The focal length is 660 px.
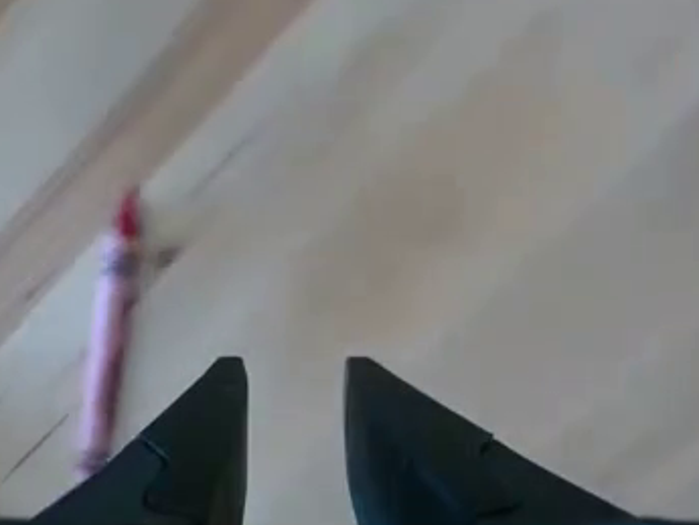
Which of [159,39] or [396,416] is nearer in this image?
[396,416]

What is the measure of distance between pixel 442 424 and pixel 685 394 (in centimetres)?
14.2

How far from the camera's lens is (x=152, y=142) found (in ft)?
0.563

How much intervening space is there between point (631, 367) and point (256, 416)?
0.345ft

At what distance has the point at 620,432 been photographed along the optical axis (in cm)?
19.8

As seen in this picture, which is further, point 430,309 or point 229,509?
point 430,309

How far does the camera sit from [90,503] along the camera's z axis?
2.24 inches

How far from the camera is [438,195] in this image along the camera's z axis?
18.0cm

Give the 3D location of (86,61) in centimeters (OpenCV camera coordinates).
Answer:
(-7.0, -5.3, 16.6)

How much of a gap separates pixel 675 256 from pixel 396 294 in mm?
73

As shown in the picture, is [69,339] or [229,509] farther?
[69,339]

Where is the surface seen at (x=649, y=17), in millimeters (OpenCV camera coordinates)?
(72, -60, 175)

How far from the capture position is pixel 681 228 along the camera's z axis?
7.36 inches

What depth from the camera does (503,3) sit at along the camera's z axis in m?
0.172

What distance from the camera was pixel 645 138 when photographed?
181mm

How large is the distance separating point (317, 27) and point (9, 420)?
0.474 ft

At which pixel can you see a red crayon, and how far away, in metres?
(106, 321), 0.181 metres

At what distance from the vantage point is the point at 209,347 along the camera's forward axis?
0.606 feet
